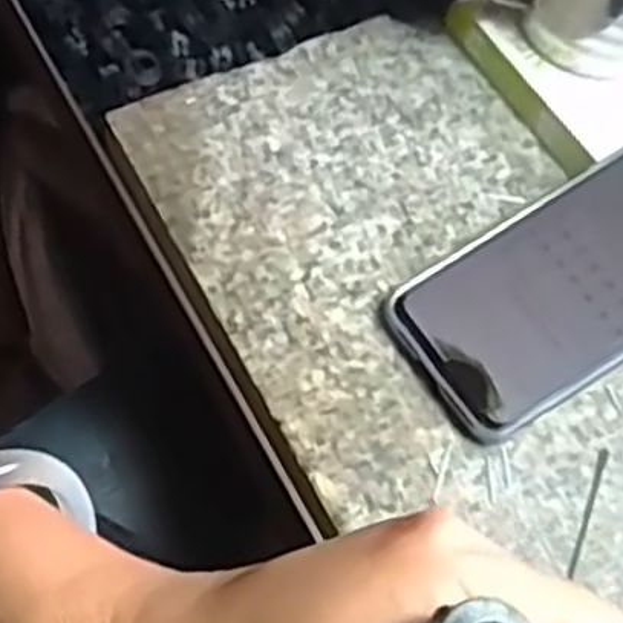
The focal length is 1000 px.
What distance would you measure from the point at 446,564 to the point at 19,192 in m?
0.74

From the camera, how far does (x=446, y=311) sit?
1.370 feet

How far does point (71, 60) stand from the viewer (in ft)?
1.55

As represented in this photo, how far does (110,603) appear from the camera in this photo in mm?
211

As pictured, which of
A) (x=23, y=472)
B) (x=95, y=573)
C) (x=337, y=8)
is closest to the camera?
(x=95, y=573)

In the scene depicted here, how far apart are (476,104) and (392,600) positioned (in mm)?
349

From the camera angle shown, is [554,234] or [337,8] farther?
[337,8]

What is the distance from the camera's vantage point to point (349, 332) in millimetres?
419

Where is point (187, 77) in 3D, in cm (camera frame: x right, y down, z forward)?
(-5.8, -10.8, 47.1)

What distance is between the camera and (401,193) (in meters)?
0.46

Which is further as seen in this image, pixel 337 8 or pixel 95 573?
pixel 337 8

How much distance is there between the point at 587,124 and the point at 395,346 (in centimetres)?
14.7

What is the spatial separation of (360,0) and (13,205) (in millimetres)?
457

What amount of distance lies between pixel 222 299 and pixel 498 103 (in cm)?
17.2

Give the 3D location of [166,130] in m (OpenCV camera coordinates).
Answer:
(-0.066, -0.081, 0.455)

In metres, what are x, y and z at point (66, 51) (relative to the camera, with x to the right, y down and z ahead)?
(-0.115, -0.121, 0.470)

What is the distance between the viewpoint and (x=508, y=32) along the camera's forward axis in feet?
1.59

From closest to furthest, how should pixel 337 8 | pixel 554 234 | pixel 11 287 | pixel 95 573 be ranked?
pixel 95 573, pixel 554 234, pixel 337 8, pixel 11 287

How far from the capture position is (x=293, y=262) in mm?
432

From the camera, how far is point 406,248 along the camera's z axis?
444mm

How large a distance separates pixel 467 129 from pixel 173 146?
0.14 metres

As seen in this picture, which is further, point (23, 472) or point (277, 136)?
point (277, 136)

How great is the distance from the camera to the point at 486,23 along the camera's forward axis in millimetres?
486
